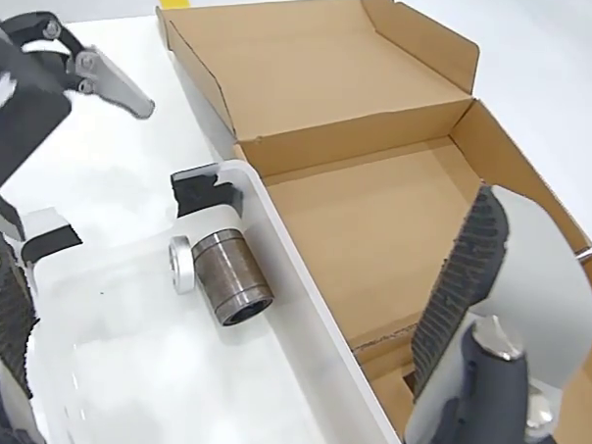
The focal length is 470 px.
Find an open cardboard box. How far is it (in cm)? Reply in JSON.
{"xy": [397, 199], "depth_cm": 53.1}
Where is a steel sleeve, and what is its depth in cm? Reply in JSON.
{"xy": [235, 281], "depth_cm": 39.1}
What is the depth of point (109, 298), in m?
0.417
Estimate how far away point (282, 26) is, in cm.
64.0
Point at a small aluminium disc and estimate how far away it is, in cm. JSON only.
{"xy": [182, 265], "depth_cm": 39.5}
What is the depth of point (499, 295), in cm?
8.5
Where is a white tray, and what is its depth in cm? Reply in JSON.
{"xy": [326, 364], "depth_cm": 35.7}
